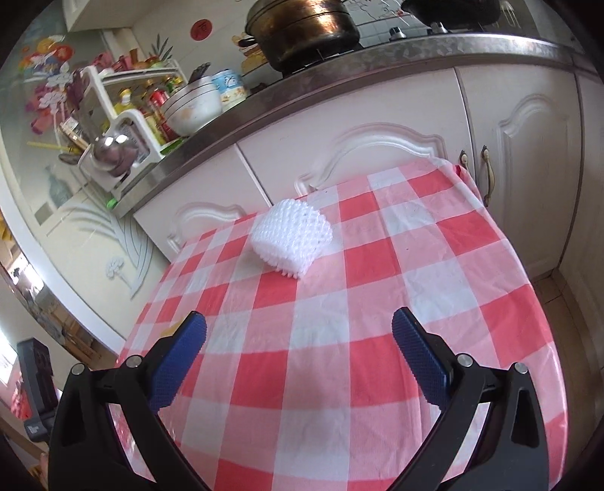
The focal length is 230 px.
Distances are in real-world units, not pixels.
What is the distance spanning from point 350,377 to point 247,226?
1.136 ft

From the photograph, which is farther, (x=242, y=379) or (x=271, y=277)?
(x=271, y=277)

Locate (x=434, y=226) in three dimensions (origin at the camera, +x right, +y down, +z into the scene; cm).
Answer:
(14.8, -2.2, 22.0)

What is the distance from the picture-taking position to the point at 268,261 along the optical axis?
26.5 cm

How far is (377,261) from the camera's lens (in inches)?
8.90

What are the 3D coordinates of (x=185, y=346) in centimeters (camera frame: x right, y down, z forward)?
(-5.0, 4.4, 8.7)

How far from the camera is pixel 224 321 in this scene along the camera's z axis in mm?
264

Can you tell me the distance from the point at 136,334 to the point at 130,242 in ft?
1.238

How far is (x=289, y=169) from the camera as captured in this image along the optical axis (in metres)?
0.403

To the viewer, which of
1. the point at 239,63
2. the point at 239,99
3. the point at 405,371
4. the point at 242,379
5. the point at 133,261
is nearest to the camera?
the point at 405,371

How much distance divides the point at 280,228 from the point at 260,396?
0.541ft

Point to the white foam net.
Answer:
(293,236)

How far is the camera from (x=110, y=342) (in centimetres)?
42.3

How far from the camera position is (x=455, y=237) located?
196 millimetres

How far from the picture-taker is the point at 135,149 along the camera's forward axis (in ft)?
1.320

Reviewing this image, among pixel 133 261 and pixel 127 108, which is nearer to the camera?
pixel 127 108

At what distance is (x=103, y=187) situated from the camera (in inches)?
16.87

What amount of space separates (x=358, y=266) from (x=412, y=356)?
0.499 feet
